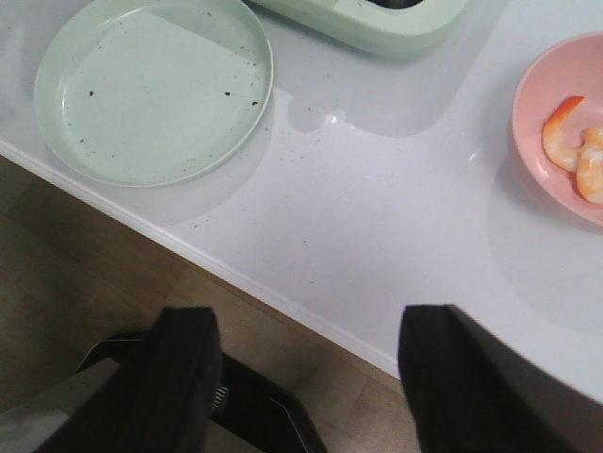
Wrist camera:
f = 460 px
- Need depth of the surface at (251, 261) from the camera. Reply in plain English.
- Maybe 0.330 metres.
- How far does the camera sit from the surface at (116, 47)? Reply in plain English.
- 0.391 metres.
- Measure the straight-line distance from the surface at (356, 102) to the surface at (54, 363). Reply in plain English.
- Straight line: 1.079 metres.
- Which has more distance from the camera: the surface at (54, 363) or the surface at (60, 165)? Reply in plain English.
- It would be the surface at (54, 363).
